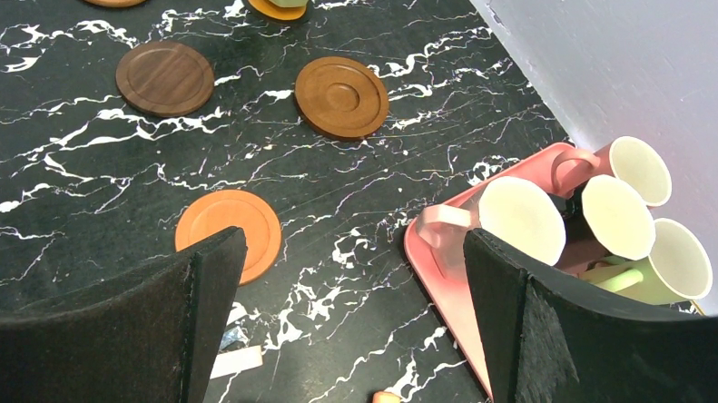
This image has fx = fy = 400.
With a reach of 20 inches from the fingertips, would the gripper be unable to touch the orange coaster at x=280, y=13 without moving the arm?
A) No
B) Yes
A
In the image, to move the orange coaster at x=280, y=13 to the dark brown coaster at x=164, y=76, is the direction down or up?
A) up
B) down
B
Moving the dark brown coaster at x=164, y=76 toward the orange coaster at x=280, y=13: is that a move to the left or to the right in this view?
A) right
B) left
A
Which direction, right or left, gets the pink tray at x=447, y=291 over to the orange coaster at x=280, y=13?
A) left
B) right
A
Picture the gripper moving 5 inches forward the way it points: would its fingertips end up short of the dark brown coaster at x=164, y=76?
A) No
B) Yes
B
